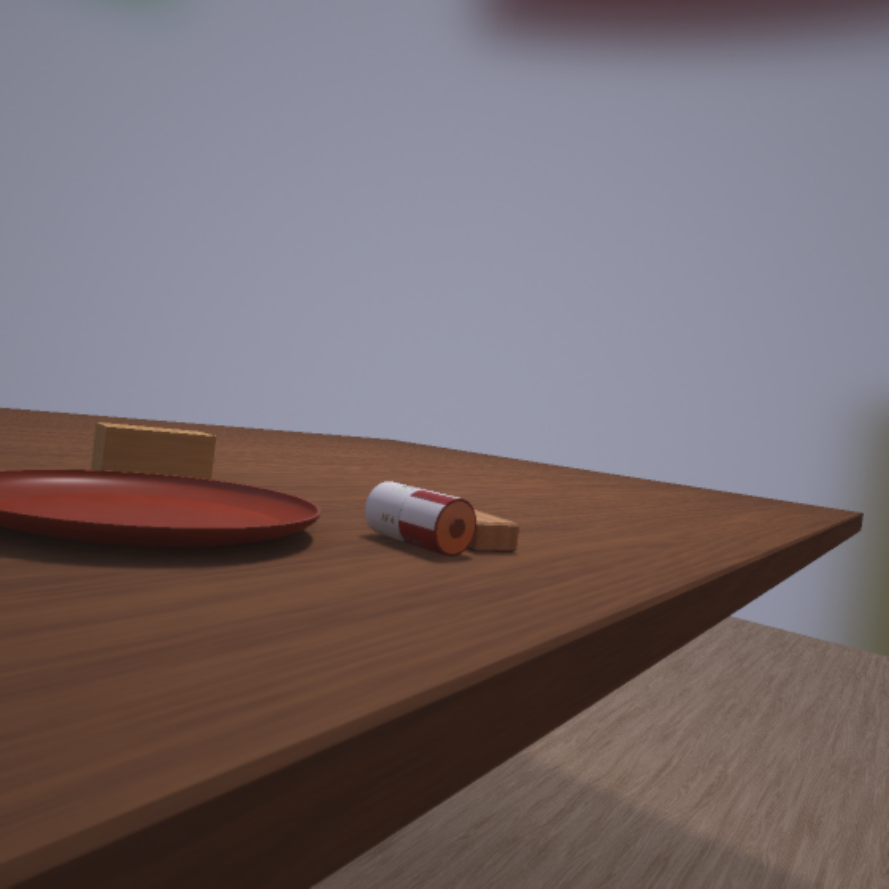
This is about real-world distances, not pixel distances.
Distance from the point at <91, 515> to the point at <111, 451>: 14.5 centimetres
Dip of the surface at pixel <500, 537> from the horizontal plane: 90 degrees
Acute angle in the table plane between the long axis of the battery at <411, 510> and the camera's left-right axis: 46 degrees
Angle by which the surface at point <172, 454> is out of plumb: 0 degrees
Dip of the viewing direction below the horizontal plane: 2 degrees
